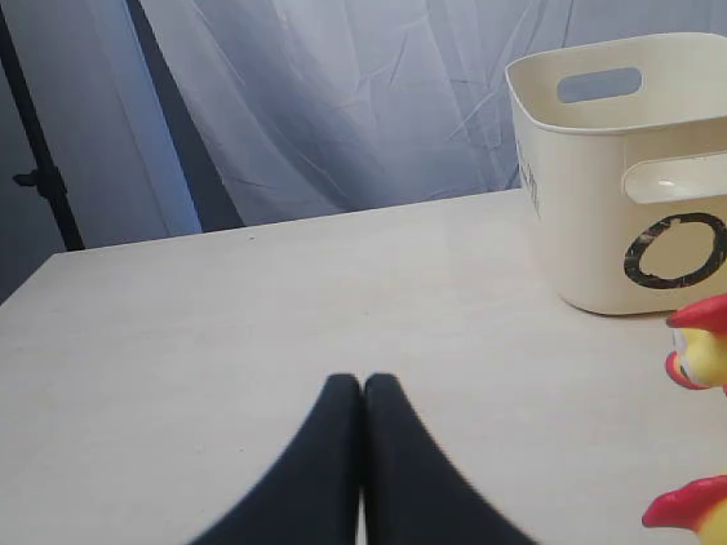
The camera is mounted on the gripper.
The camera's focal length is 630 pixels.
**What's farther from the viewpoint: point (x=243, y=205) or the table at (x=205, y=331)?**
point (x=243, y=205)

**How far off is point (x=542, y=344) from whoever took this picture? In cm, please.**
about 45.1 cm

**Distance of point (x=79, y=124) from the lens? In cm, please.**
about 101.8 cm

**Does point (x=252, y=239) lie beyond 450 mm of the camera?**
yep

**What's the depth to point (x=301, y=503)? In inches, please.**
about 3.0 in

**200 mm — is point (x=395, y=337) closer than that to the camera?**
nope

